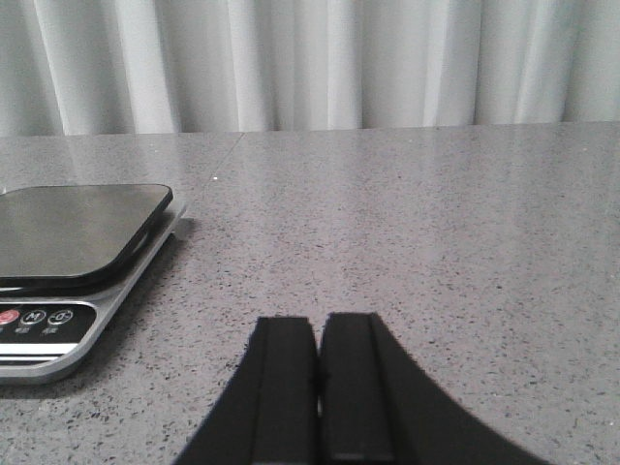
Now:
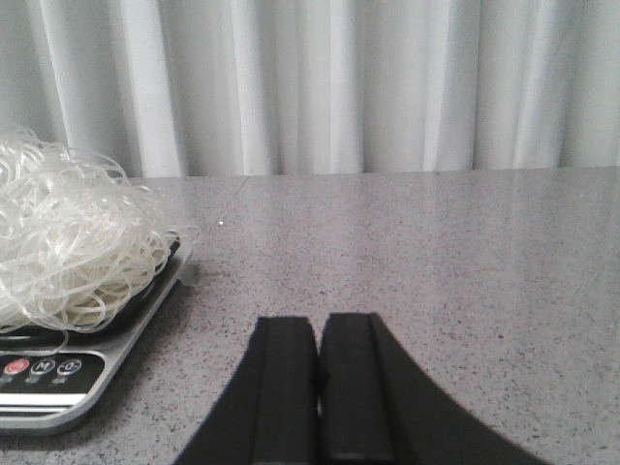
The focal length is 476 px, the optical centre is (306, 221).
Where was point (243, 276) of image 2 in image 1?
[238, 230]
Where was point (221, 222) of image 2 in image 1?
[215, 177]
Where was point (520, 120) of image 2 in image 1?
[524, 73]
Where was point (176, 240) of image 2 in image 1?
[168, 195]
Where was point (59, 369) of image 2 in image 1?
[50, 319]
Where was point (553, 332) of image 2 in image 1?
[552, 283]
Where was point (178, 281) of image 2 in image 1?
[171, 235]
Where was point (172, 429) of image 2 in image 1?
[167, 377]
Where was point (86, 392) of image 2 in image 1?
[78, 342]
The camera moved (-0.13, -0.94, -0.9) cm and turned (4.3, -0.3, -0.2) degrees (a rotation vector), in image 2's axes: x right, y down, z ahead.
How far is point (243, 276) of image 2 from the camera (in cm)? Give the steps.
In image 1: (238, 230)
Lens distortion: small
With the camera's turn undone = (238, 230) rotated by (-4.3, 0.3, 0.2) degrees = (240, 266)
Shift in y = 266 - 276 = -10 px
Pixels from centre = 266 - 221 = 45 px
Depth = (focal length × move down - pixels from centre × move ahead) / shift = (476 × (-0.94) - 45 × (-0.9)) / (-10) = (-447.44 - (-40.5)) / (-10) = -406.94 / (-10) = 40.7 cm
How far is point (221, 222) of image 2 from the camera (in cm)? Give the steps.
In image 1: (215, 177)
Lens distortion: small
With the camera's turn undone = (215, 177) rotated by (-4.3, 0.3, 0.2) degrees = (218, 213)
Shift in y = 213 - 222 = -9 px, too small to triangulate
Depth ≈ 52.7 cm
